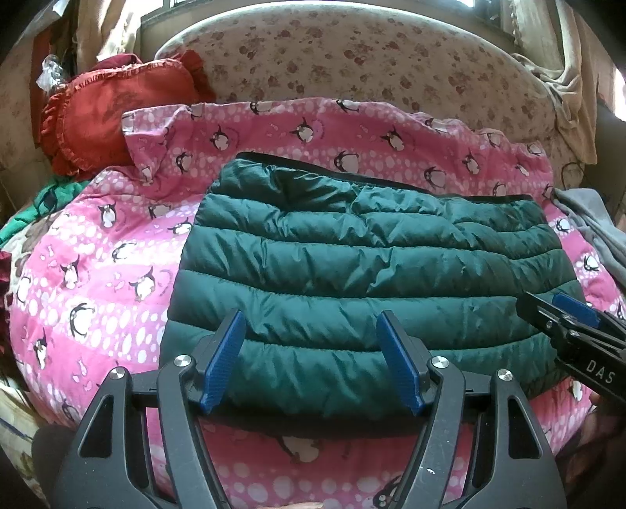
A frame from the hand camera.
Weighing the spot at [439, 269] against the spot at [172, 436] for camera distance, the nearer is the spot at [172, 436].
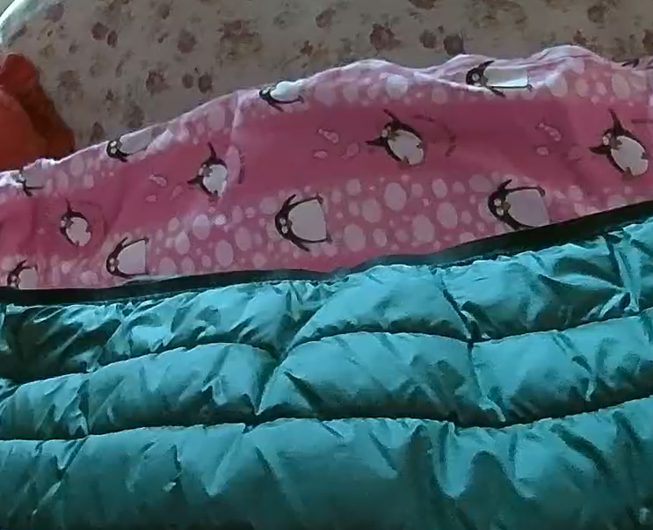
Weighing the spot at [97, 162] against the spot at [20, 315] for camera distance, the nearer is the spot at [20, 315].
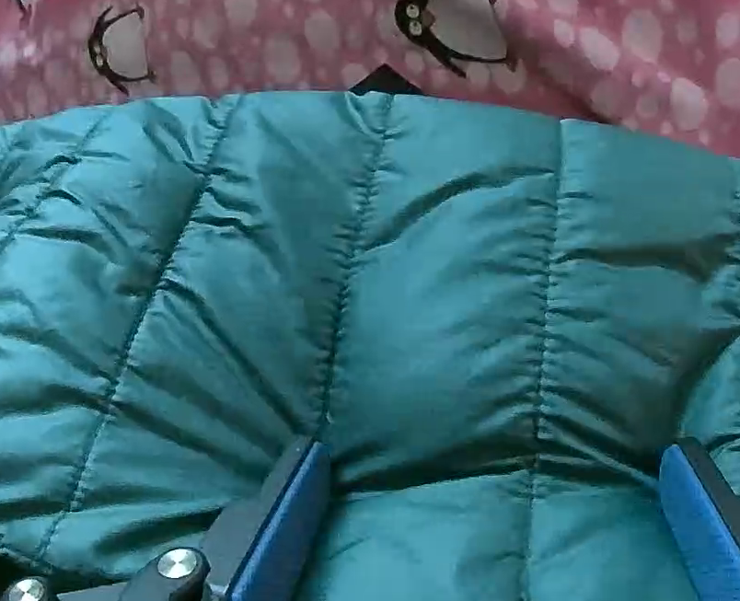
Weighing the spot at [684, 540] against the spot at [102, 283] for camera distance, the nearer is the spot at [684, 540].
